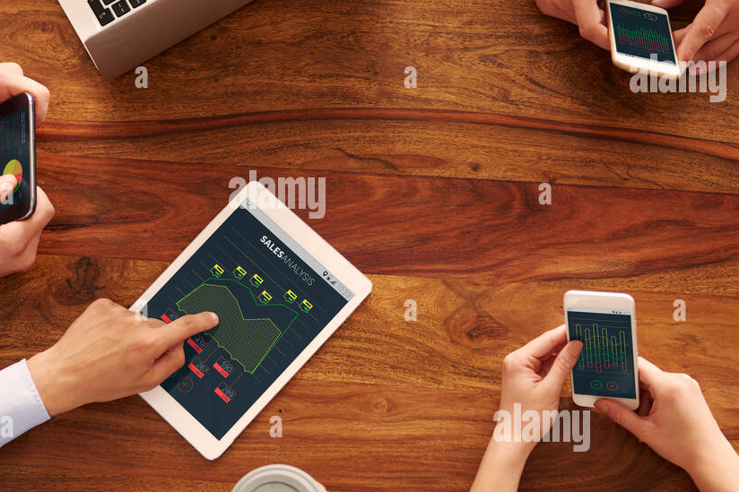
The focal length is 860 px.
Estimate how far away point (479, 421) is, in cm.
86.3
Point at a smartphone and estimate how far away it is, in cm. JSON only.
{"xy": [16, 156], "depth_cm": 86.4}
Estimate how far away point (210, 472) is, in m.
0.853
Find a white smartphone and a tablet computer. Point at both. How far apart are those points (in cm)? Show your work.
White smartphone: pixel (604, 347), depth ≈ 84.4 cm
Tablet computer: pixel (250, 311), depth ≈ 87.7 cm
Offset across the image ≈ 34.9 cm
Depth offset = 87.7 − 84.4 = 3.3 cm
Straight-line distance = √(offset across the image² + depth offset²) = √(34.9² + 3.3²) = 35.1 cm
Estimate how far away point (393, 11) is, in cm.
93.6
